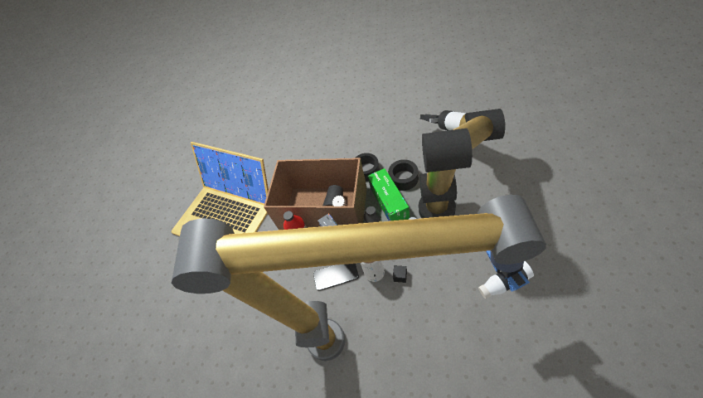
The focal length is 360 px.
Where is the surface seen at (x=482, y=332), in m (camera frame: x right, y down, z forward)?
(0.367, 0.374, 1.016)

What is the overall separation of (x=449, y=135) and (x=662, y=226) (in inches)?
31.26

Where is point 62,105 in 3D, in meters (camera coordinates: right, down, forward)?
(-1.638, -0.529, 2.061)

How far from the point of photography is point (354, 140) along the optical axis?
1518mm

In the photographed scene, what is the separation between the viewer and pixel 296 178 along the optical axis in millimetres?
1365

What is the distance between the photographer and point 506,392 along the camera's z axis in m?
0.93

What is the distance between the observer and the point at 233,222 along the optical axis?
4.486 feet

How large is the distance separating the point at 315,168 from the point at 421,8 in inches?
50.01

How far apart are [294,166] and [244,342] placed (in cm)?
60.2

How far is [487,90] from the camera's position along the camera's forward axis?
154.9cm

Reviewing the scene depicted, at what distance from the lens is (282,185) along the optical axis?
52.08 inches

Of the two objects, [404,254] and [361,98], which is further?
[361,98]

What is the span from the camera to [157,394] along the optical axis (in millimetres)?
1074

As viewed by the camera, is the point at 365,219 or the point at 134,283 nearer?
the point at 365,219

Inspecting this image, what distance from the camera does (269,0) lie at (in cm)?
234.9

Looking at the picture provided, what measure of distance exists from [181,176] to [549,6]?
1935 millimetres

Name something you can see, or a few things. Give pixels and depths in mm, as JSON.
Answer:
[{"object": "phone", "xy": [335, 275], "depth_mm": 1180}, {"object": "cube", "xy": [399, 274], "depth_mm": 1113}, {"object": "laptop", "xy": [228, 189], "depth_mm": 1433}]

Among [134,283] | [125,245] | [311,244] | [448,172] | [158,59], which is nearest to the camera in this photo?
[311,244]
